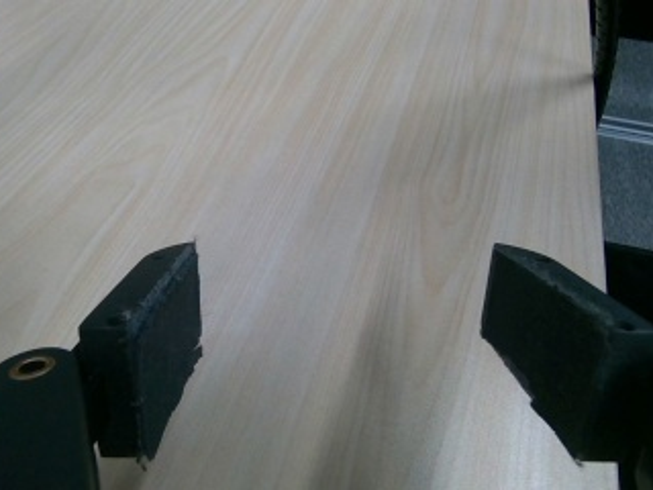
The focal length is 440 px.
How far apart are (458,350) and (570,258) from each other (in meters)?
0.073

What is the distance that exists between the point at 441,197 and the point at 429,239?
0.095ft

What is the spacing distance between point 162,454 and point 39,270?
0.108 meters

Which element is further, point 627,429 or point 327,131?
point 327,131

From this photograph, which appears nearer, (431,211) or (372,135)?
(431,211)

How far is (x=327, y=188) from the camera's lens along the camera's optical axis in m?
0.230

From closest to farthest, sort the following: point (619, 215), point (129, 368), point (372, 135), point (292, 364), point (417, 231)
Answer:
point (129, 368) < point (292, 364) < point (417, 231) < point (372, 135) < point (619, 215)

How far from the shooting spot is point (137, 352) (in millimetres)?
69

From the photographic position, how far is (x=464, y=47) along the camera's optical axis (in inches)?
12.13

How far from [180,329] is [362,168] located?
0.556 ft

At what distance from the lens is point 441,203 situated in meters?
0.224

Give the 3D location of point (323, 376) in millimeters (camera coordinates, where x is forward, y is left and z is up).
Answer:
(171, 1, -51)

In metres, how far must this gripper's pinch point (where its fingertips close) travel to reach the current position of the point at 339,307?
0.078

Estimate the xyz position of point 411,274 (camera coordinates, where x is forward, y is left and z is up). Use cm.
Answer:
(19.9, -3.7, -1.3)

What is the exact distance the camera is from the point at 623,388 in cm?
7.1

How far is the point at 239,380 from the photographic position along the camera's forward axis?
17.0cm

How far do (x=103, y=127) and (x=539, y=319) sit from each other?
0.864ft

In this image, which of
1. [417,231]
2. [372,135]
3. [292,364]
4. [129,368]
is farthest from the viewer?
[372,135]

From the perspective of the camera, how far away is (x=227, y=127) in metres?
0.260

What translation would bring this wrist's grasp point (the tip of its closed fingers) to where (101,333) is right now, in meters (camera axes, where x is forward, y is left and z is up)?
(-0.047, 0.039, -0.006)

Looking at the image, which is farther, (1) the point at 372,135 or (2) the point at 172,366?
(1) the point at 372,135

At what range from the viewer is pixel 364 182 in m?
0.233

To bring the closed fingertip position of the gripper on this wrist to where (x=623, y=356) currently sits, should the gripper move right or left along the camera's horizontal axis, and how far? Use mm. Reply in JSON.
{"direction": "right", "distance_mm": 41}

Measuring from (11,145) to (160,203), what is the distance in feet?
0.365

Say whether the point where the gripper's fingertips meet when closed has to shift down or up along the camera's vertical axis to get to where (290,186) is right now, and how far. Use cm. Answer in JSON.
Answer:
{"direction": "up", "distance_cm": 3.8}

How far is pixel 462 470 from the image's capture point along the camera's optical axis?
0.152 metres

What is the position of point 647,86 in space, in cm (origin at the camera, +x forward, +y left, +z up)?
(142.3, -100.0, 49.3)
